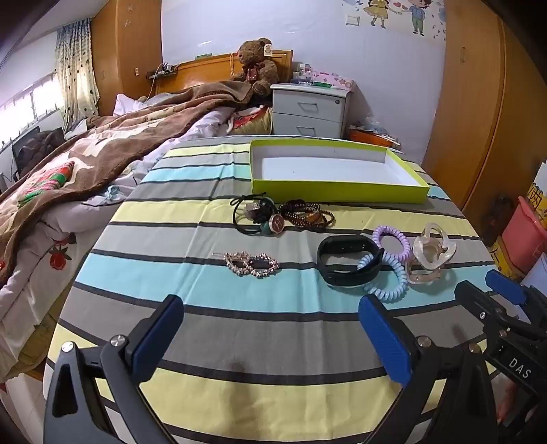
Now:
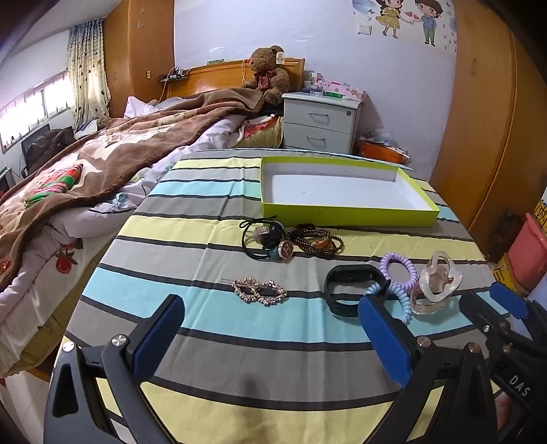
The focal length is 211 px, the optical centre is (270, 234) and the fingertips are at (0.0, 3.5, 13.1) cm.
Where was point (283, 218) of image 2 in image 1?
[273, 195]
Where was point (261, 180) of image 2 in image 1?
[250, 162]
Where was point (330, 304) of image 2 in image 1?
[324, 274]
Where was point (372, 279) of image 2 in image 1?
[366, 250]
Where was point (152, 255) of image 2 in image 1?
[144, 237]
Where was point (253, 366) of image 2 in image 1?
[248, 341]
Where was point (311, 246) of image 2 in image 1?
[302, 220]
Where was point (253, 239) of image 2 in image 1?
[244, 216]
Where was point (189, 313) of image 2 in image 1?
[181, 289]
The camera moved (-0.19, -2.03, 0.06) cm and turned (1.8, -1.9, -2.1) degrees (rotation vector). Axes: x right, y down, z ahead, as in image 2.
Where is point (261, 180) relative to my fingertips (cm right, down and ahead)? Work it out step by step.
Match in image 1: (250, 162)
Lens distortion: too large to triangulate
Depth ~ 28.5 cm
Right of the camera ~ -1.3 cm
Down from the camera ~ -7.6 cm
From the fingertips = (right, down, depth) - fingertips = (-1.3, -7.6, 28.5) - (0.0, 3.5, 13.1) = (-1.3, -11.1, 15.4) cm
Would the fingertips close on that exact spot? no
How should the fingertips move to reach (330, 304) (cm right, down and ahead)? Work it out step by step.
Match in image 1: (324, 274)
Lens distortion: too large to triangulate
Depth ~ 17.2 cm
Right of the camera ~ 5.2 cm
Down from the camera ~ 6.1 cm
From the fingertips = (right, down, depth) - fingertips = (5.2, 6.1, 17.2) - (0.0, 3.5, 13.1) = (5.2, 2.6, 4.1) cm
Would the fingertips close on that exact spot? no
